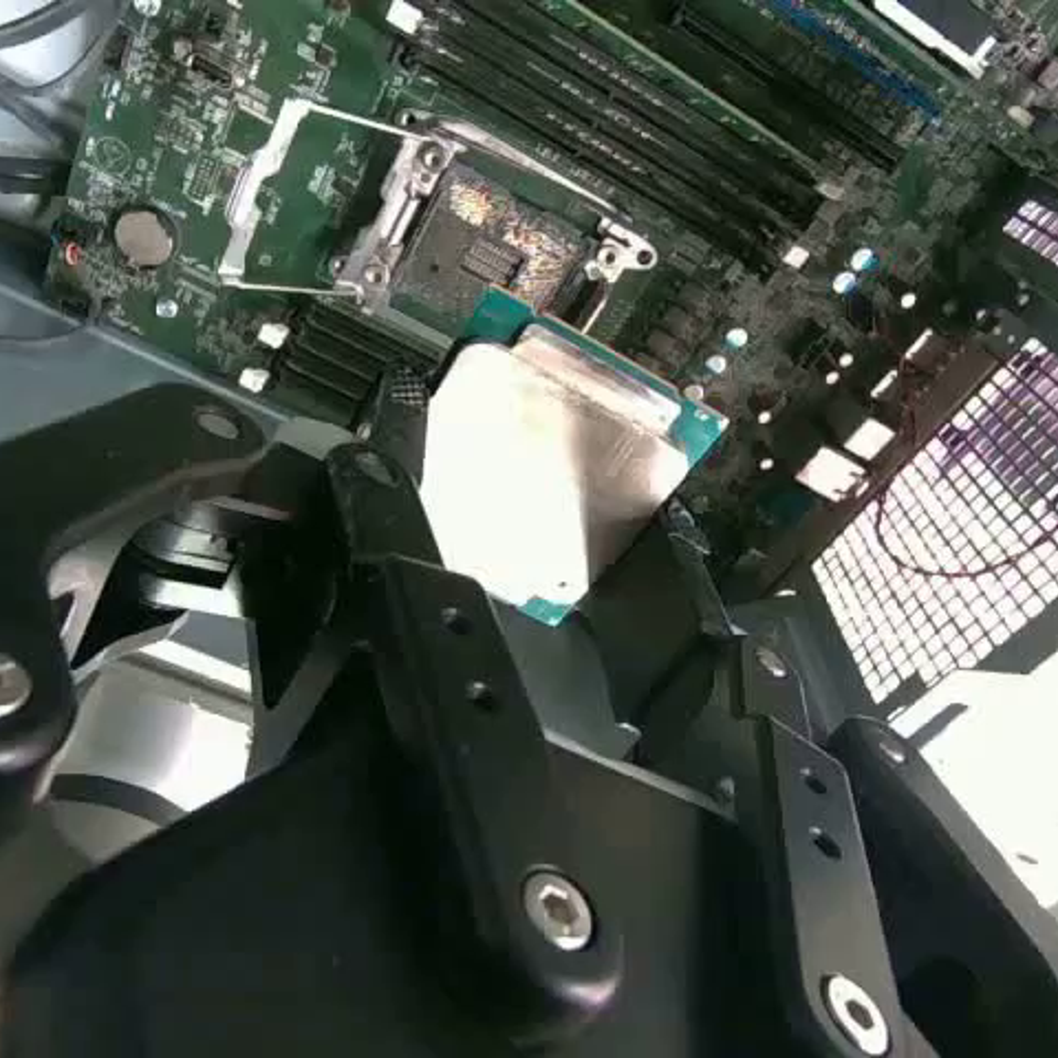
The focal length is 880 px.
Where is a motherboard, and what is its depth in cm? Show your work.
Location: (741, 188)
Edges: (49, 275), (959, 275)
Apparent size = 959 - 49 = 910 px
Real size ≈ 33.1 cm
Depth = focal length × real size / apparent size = 880 × 33.1 / 910 = 32.0 cm
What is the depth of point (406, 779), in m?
0.074
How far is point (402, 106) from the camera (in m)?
0.286
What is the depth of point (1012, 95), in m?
0.224
